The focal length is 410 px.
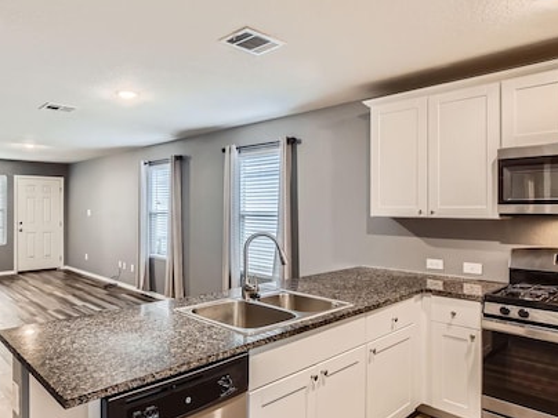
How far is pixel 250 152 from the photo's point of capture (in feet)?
15.6

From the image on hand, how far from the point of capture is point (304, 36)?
7.99 ft

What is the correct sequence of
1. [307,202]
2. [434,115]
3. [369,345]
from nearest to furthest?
[369,345]
[434,115]
[307,202]

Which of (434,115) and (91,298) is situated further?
(91,298)

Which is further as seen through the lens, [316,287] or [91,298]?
[91,298]

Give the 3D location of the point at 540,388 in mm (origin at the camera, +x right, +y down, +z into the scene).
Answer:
(1405, 983, 2476)

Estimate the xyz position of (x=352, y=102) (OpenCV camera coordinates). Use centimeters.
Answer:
(65, -98, 387)

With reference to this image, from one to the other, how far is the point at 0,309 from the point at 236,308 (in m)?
4.73

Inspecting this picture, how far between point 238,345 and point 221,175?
3696 mm

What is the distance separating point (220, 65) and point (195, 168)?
9.18 feet

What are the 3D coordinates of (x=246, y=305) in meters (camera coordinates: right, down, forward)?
(-0.20, 0.56, 2.38)

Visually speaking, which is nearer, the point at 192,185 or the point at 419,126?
the point at 419,126

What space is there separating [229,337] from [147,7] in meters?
1.64

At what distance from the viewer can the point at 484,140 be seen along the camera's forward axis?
9.62ft

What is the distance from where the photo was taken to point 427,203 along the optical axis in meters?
3.19

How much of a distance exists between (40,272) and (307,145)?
6989 mm

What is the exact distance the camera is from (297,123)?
4.31 m

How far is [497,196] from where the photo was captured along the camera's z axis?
286 centimetres

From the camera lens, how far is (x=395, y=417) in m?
2.75

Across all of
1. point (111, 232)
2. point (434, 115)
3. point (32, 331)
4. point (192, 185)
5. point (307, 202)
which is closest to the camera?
point (32, 331)

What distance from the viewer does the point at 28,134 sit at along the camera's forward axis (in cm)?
499

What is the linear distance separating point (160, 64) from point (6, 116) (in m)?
2.43

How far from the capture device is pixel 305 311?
256 cm
